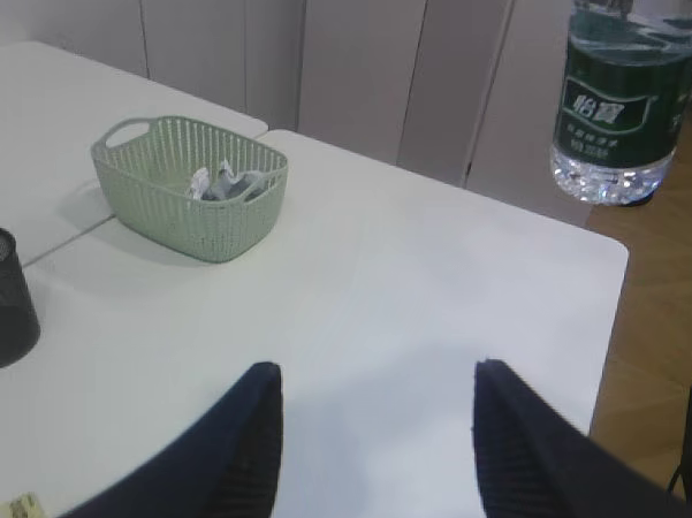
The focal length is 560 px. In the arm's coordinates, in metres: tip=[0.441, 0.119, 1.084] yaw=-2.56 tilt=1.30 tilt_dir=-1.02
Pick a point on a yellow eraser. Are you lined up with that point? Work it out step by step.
Yellow eraser: at (24, 515)
Going straight down, the gripper lands: below the image
Gap right in the image ~ -0.207 m
Gap up in the image ~ 0.129 m
Image right, in the arm's axes = (cos(yaw), sin(yaw)) = (cos(-2.56), sin(-2.56)) = (-0.836, -0.549)
Image up, in the arm's axes = (-sin(yaw), cos(yaw)) = (0.549, -0.836)
Move = gap right * image right + gap up * image up = -0.207 * (-0.836, -0.549) + 0.129 * (0.549, -0.836) = (0.244, 0.006) m
Target = tip + move = (0.441, 0.119) + (0.244, 0.006) = (0.685, 0.125) m
Length of the move = sqrt(0.244**2 + 0.006**2) = 0.244 m
Lined up (within 0.02 m)? 0.244 >= 0.02, so no
